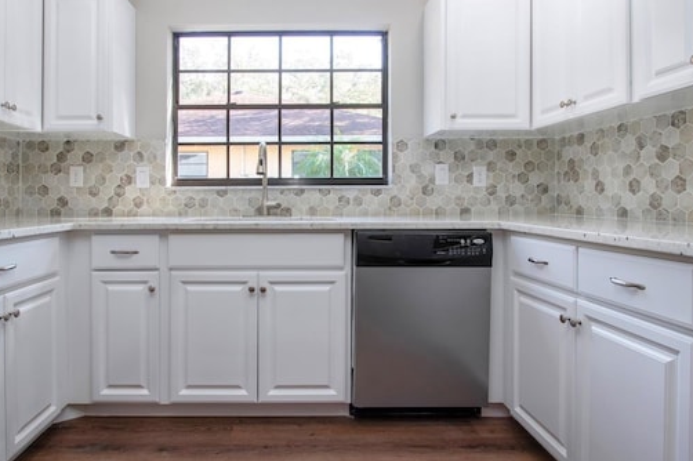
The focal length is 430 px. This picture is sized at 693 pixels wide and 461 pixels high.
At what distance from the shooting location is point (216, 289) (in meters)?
2.00

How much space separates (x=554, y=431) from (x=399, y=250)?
0.91 m

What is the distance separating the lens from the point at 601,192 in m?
2.19

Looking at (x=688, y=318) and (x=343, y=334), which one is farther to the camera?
(x=343, y=334)

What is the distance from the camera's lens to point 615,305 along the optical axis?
4.35 feet

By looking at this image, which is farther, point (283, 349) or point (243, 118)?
point (243, 118)

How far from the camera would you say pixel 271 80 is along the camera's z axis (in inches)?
105

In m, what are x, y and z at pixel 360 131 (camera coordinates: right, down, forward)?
(0.09, -0.62, 2.67)

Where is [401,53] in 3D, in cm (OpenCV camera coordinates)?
(33, -107, 253)

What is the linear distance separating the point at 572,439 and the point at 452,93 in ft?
5.33

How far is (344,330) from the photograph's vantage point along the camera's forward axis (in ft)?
6.61

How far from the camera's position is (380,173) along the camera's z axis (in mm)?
2656

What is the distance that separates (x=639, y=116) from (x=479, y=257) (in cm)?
96

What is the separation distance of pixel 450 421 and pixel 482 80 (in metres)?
1.69

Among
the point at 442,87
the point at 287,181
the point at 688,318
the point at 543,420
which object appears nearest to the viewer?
the point at 688,318

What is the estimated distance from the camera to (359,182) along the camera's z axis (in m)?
2.63

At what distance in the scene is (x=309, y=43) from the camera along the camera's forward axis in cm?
265

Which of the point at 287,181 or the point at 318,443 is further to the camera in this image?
the point at 287,181

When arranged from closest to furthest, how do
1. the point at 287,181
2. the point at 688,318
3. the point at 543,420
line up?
the point at 688,318
the point at 543,420
the point at 287,181

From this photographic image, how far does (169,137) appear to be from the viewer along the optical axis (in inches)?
102

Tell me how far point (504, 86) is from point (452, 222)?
0.83m

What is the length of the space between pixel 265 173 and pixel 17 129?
121 cm

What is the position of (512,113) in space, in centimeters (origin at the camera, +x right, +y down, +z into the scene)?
(88, -62, 221)
